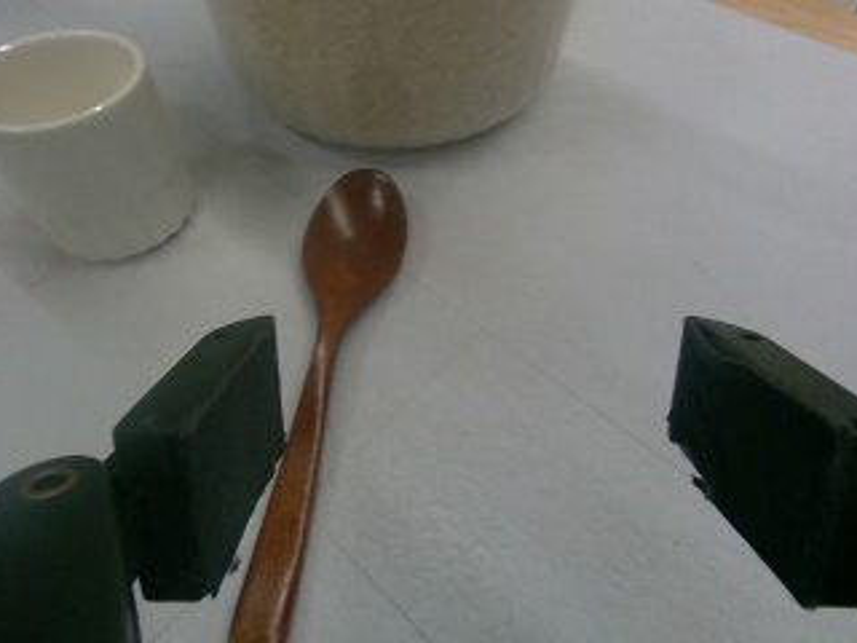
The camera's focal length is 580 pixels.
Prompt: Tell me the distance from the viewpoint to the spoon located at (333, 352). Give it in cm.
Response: 21.0 cm

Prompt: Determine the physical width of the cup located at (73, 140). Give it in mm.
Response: 59 mm

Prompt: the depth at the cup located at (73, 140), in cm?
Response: 19.1 cm

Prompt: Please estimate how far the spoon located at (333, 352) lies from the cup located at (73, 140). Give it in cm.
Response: 11.1 cm

